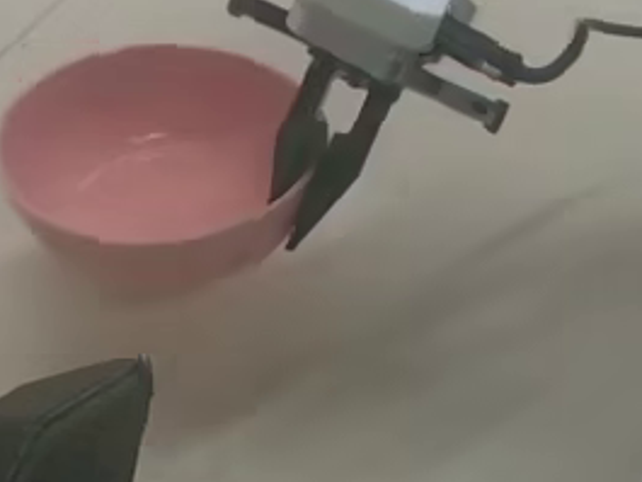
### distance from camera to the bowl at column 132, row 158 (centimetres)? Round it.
46

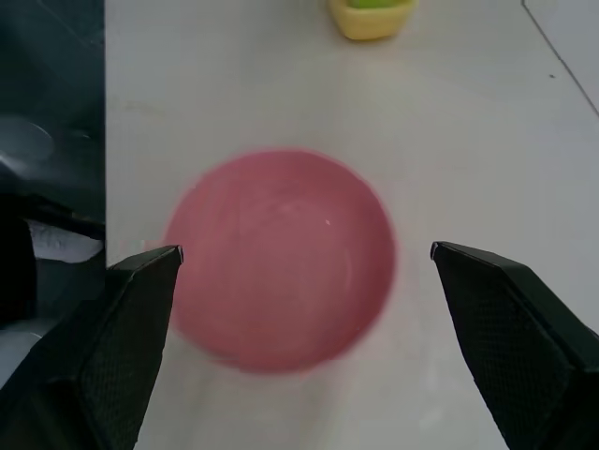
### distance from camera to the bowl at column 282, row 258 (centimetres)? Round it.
24

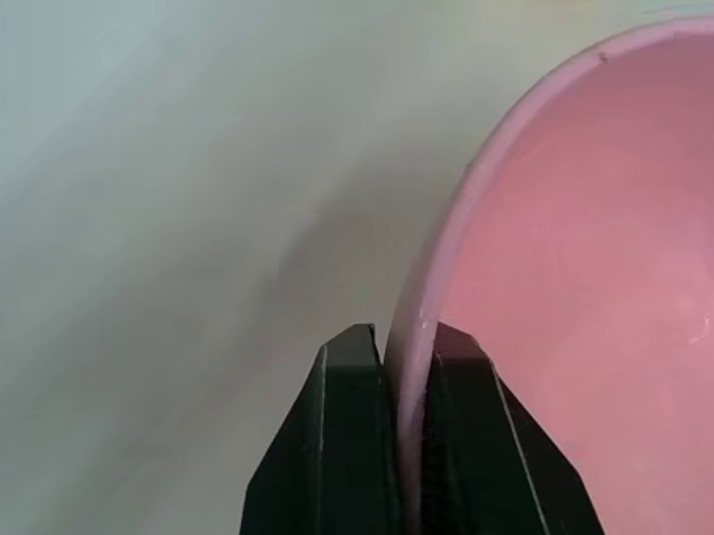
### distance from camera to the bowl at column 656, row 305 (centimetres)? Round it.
14

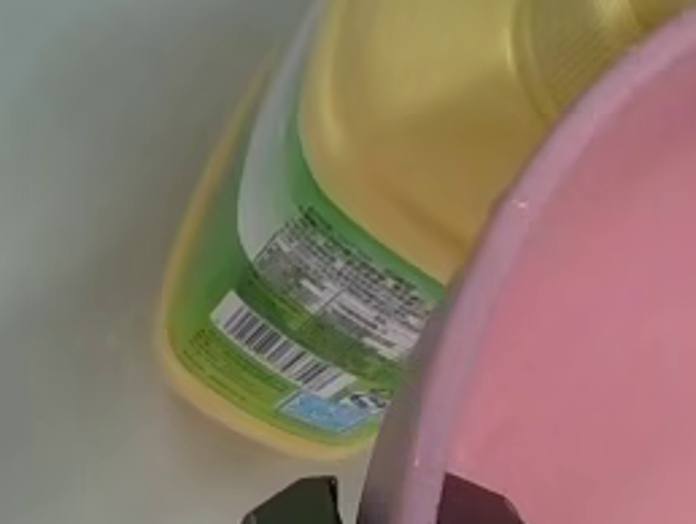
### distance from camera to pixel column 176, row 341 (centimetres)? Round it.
22

